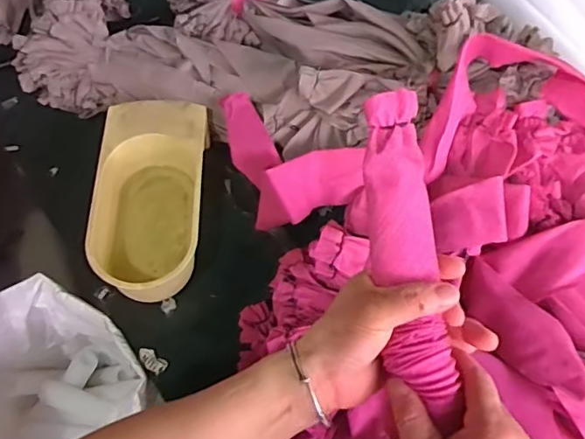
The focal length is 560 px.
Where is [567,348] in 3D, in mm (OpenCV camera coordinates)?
(268, 127, 560)

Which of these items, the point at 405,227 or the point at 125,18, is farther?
the point at 125,18

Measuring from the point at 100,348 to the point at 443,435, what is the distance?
72.6cm

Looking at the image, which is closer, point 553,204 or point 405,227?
point 405,227

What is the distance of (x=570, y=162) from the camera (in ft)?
2.316

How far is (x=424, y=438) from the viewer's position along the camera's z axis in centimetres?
35.8

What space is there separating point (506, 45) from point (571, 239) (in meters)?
0.238

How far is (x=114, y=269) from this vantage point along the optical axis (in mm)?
720

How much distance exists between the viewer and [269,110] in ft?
2.601

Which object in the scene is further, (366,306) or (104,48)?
(104,48)

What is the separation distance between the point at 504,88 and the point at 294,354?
20.19 inches

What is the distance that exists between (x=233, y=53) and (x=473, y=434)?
0.651 meters

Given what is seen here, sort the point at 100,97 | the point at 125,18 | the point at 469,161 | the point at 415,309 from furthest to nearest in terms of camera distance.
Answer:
the point at 125,18
the point at 100,97
the point at 469,161
the point at 415,309

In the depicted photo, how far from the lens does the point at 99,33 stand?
0.830 m

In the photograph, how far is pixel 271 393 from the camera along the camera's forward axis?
0.376 meters

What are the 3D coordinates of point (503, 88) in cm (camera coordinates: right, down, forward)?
(26.8, -16.6, 73.5)

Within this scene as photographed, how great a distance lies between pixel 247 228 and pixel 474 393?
0.491 metres

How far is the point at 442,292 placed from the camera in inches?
14.60

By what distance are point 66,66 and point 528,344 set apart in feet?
2.332

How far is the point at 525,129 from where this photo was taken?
0.707 meters

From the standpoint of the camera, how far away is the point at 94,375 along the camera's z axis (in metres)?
0.991

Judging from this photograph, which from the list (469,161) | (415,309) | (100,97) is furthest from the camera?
(100,97)

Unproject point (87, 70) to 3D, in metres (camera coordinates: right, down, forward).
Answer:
(-0.301, -0.219, 0.818)
